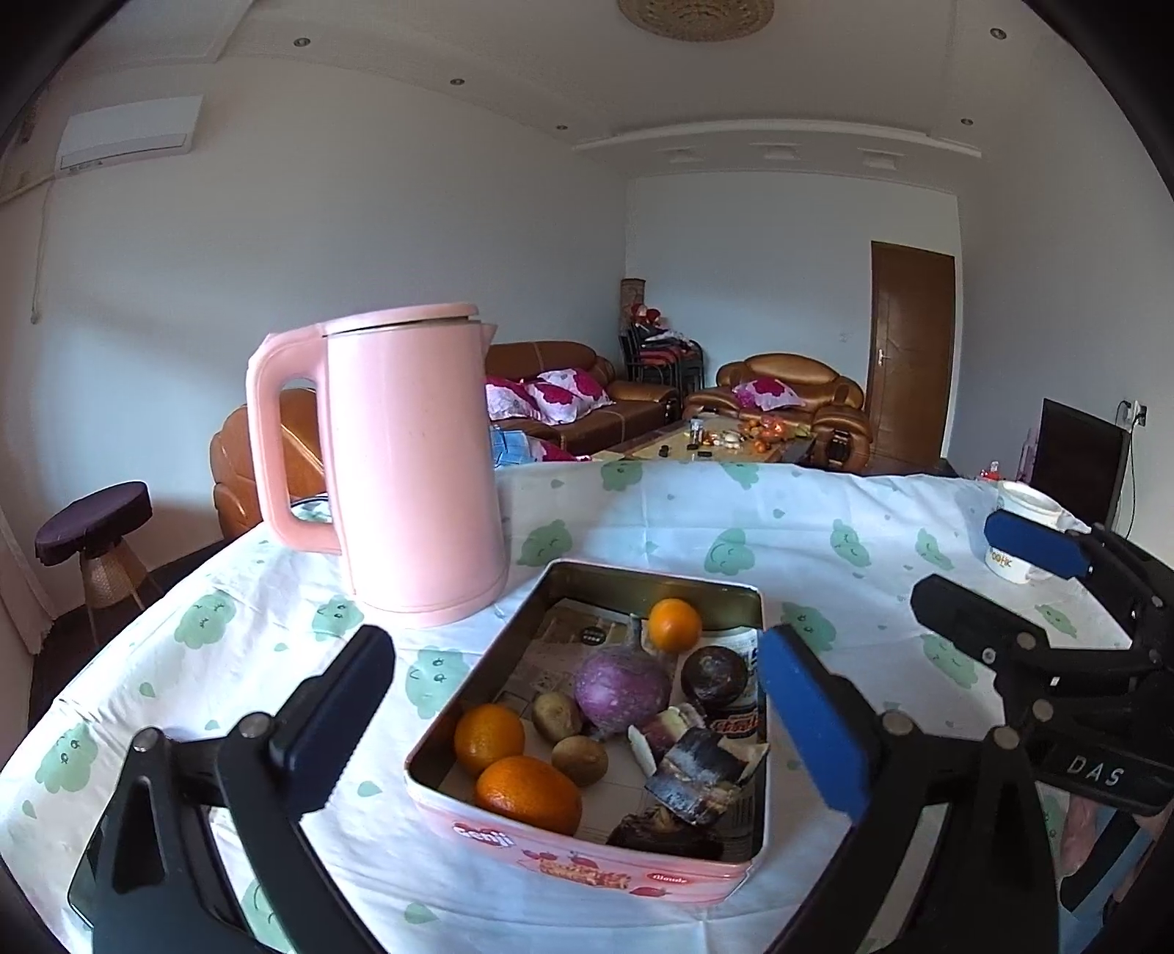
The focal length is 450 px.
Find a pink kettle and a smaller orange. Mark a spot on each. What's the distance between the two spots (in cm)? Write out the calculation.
Pink kettle: pixel (412, 478), depth ~ 28.7 cm
Smaller orange: pixel (673, 624), depth ~ 27.7 cm
Difference across the image ~ 19.7 cm
Depth difference = 28.7 - 27.7 = 1.0 cm
Straight-line distance = sqrt(difference across the image**2 + depth difference**2) = sqrt(19.7**2 + 1.0**2) = 19.7 cm
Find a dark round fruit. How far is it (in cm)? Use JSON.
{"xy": [714, 676], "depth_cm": 23.5}
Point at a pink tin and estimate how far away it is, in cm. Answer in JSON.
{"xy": [588, 859], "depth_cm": 12.8}
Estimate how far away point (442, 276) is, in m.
2.636
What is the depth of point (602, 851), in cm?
12.4
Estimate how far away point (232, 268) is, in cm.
151.0
